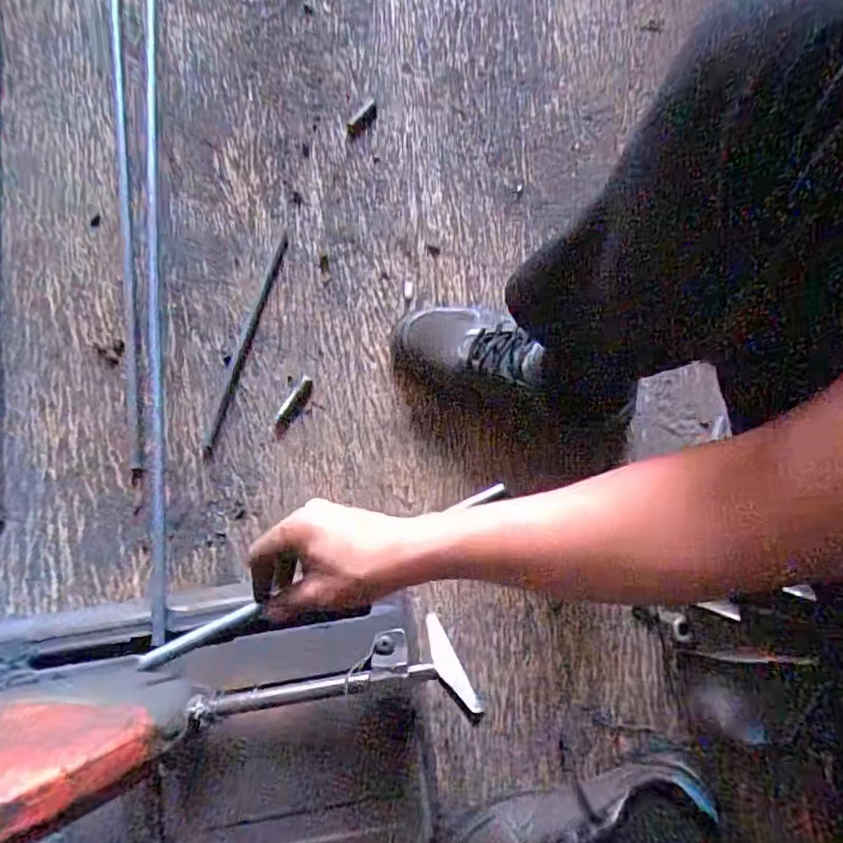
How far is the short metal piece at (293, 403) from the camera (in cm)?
64.5
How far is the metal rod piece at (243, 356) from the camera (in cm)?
65.9
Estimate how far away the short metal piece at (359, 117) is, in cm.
71.1
